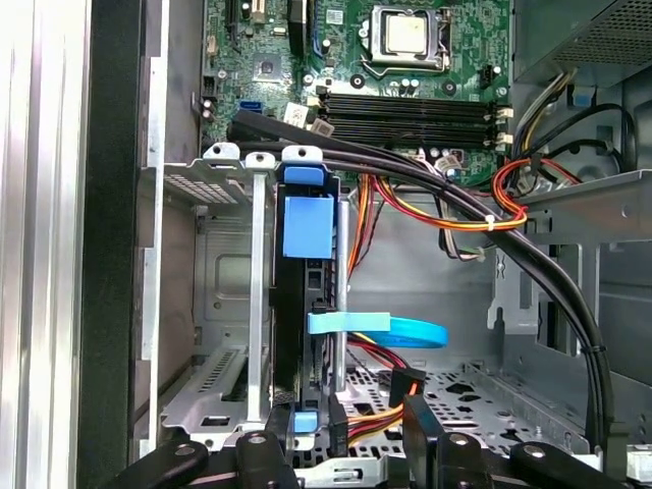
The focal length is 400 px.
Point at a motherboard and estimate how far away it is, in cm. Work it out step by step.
Position in the image: (403, 73)
Edge pixels: (202, 92), (508, 92)
Apparent span = 508 - 202 = 306 px
True span: about 24.5 cm
Depth = focal length * true span / apparent span = 400 * 24.5 / 306 = 32.0 cm
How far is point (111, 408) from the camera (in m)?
0.151
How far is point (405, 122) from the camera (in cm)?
31.5
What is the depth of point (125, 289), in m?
0.151
